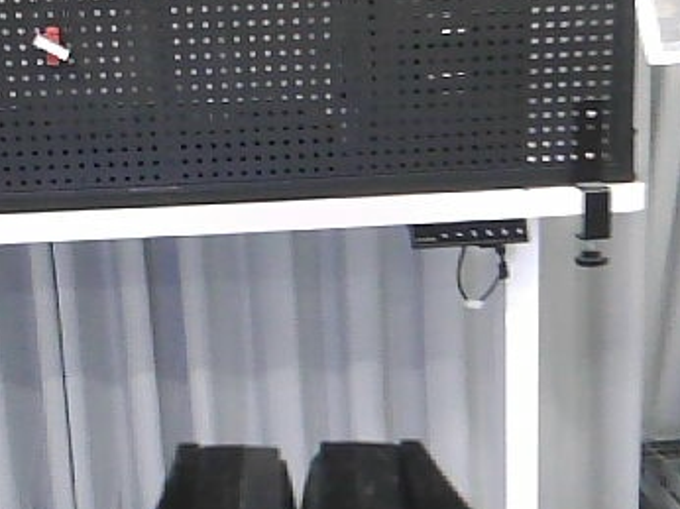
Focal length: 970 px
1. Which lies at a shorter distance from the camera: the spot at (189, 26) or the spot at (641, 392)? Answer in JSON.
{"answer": "spot at (189, 26)"}
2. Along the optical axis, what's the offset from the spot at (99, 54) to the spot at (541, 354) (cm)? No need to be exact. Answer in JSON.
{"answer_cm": 84}
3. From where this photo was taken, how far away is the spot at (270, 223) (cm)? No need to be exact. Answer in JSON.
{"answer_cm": 105}
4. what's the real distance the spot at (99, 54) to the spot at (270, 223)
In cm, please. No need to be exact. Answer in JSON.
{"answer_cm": 25}
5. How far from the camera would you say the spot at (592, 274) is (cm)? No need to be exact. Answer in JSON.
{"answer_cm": 182}
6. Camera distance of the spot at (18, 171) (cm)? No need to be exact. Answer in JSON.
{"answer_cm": 104}
